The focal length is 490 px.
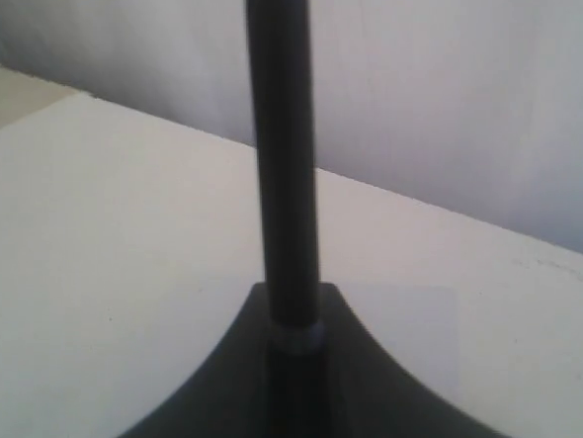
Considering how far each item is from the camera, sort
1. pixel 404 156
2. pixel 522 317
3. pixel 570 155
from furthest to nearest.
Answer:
pixel 404 156 → pixel 570 155 → pixel 522 317

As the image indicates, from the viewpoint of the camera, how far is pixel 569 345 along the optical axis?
0.410m

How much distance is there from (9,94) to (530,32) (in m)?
1.165

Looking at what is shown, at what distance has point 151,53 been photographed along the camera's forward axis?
0.976 m

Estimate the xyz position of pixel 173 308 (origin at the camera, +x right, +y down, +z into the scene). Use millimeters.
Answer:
(-123, 94, 514)

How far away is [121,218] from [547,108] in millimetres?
532

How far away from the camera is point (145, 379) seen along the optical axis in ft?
1.482

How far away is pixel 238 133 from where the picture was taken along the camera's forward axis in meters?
0.928

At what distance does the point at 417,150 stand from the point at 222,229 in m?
0.276

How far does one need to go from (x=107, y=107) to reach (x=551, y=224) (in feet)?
2.729

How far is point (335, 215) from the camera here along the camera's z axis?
58.9cm

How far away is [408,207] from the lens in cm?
57.5

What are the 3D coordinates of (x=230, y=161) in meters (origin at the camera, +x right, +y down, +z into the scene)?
(-0.092, -0.087, 0.730)

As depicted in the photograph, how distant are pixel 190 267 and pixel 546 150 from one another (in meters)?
0.410

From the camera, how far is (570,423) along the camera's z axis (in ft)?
1.195

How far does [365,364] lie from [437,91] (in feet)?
1.773

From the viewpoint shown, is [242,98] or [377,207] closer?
[377,207]

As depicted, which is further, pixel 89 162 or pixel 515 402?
pixel 89 162

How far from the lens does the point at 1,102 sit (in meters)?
1.136

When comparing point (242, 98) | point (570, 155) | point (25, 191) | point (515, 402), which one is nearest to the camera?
point (515, 402)

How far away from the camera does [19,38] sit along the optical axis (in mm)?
1473

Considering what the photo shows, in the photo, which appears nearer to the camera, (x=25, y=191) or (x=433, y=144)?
(x=433, y=144)

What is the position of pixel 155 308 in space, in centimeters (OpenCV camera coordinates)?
(-14.3, 9.4, 51.8)
